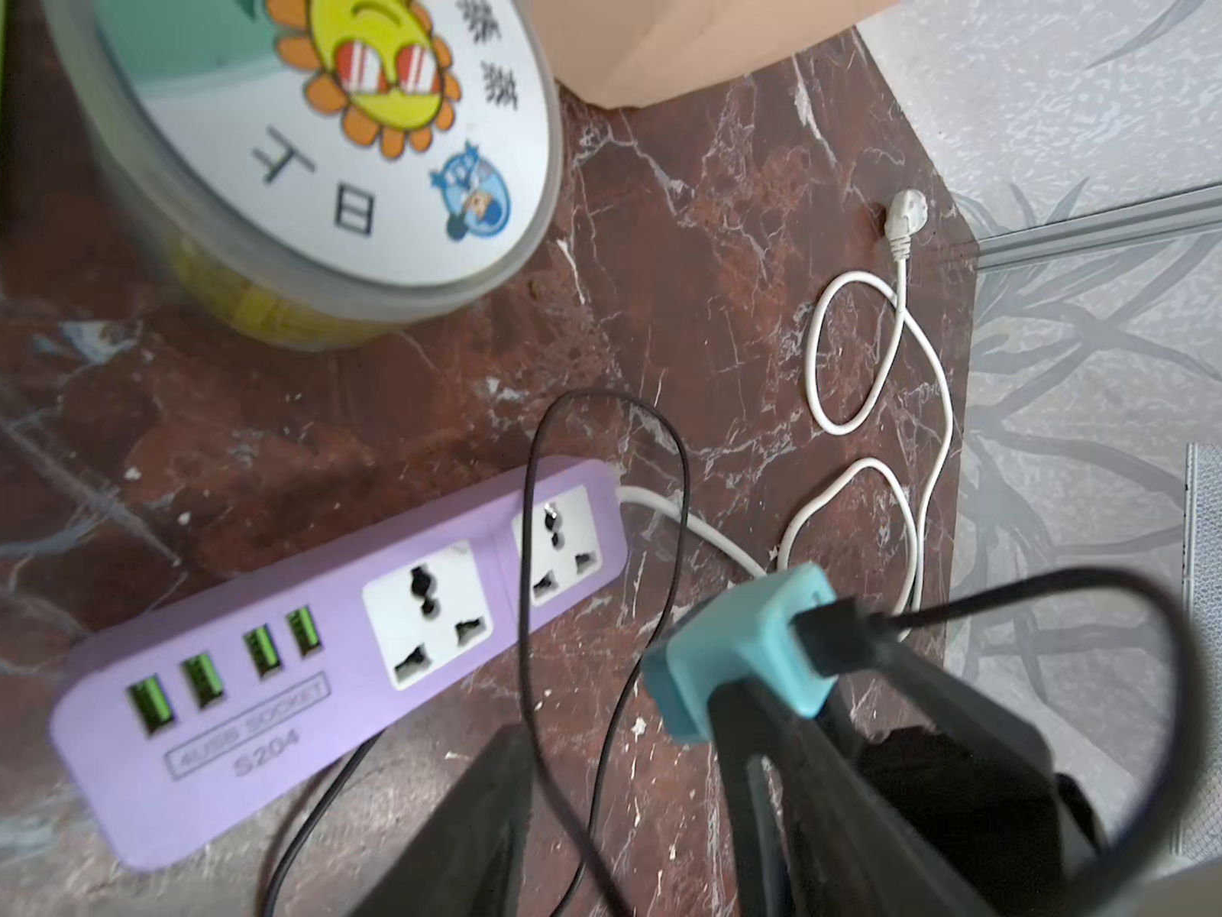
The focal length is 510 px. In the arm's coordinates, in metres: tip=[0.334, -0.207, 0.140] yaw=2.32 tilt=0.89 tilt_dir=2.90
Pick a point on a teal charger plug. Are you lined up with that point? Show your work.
Teal charger plug: at (735, 641)
Going straight down, the gripper lands at: (432, 621)
Offset right in the image ≈ 0.032 m
Offset up in the image ≈ 0.008 m (as if seen from straight overhead; perspective puts the point's pixel below the landing spot)
Image right, in the arm's axes = (cos(yaw), sin(yaw)) = (cos(2.32), sin(2.32)) = (-0.681, 0.732)
Image up, in the arm's axes = (-sin(yaw), cos(yaw)) = (-0.732, -0.681)
Move = offset right × image right + offset up × image up = 0.032 × (-0.681, 0.732) + 0.008 × (-0.732, -0.681) = (-0.028, 0.018) m
New position = tip + move = (0.334, -0.207) + (-0.028, 0.018) = (0.306, -0.189) m
Distance to move = √((-0.028)² + 0.018²) = 0.033 m
Lined up (within 0.02 m)? 0.033 ≥ 0.02, so no
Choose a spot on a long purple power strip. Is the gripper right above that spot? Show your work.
Long purple power strip: at (332, 638)
Going straight down, the gripper lands at: (432, 621)
Offset right in the image ≈ -0.028 m
Offset up in the image ≈ 0.001 m
Image right, in the arm's axes = (cos(yaw), sin(yaw)) = (cos(2.32), sin(2.32)) = (-0.681, 0.732)
Image up, in the arm's axes = (-sin(yaw), cos(yaw)) = (-0.732, -0.681)
Move = offset right × image right + offset up × image up = -0.028 × (-0.681, 0.732) + 0.001 × (-0.732, -0.681) = (0.018, -0.021) m
New position = tip + move = (0.334, -0.207) + (0.018, -0.021) = (0.352, -0.228) m
Distance to move = √(0.018² + (-0.021)²) = 0.028 m
Lined up (within 0.02 m)? 0.028 ≥ 0.02, so no
